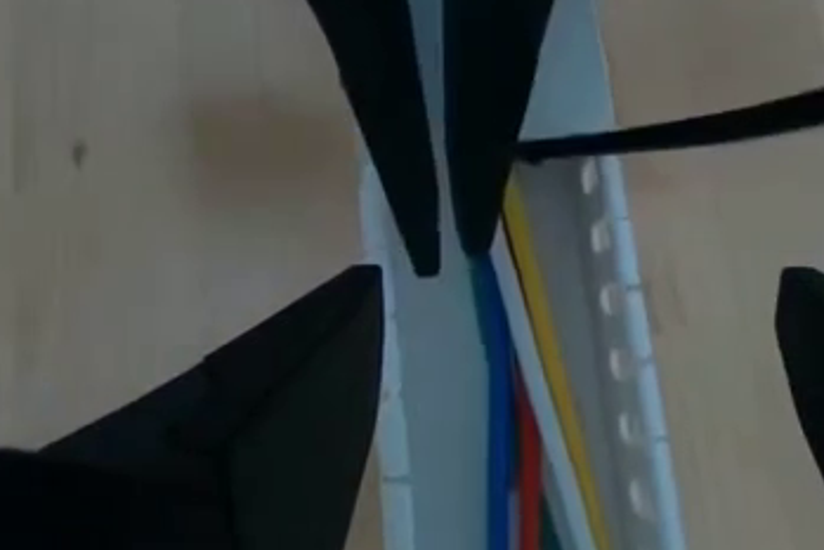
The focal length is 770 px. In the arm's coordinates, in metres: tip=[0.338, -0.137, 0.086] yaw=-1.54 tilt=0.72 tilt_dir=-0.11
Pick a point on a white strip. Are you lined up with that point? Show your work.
White strip: pixel (525, 343)
Going straight down, the gripper lands at: (507, 362)
Offset right in the image ≈ 0.005 m
Offset up in the image ≈ 0.005 m
Image right, in the arm's axes = (cos(yaw), sin(yaw)) = (cos(-1.54), sin(-1.54)) = (0.031, -1.000)
Image up, in the arm's axes = (-sin(yaw), cos(yaw)) = (1.000, 0.031)
Move = offset right * image right + offset up * image up = 0.005 * (0.031, -1.000) + 0.005 * (1.000, 0.031) = (0.005, -0.005) m
Goal = tip + move = (0.338, -0.137) + (0.005, -0.005) = (0.343, -0.142) m
Distance to move = sqrt(0.005^2 + (-0.005)^2) = 0.007 m
Lined up (within 0.02 m)? 0.007 < 0.02, so yes
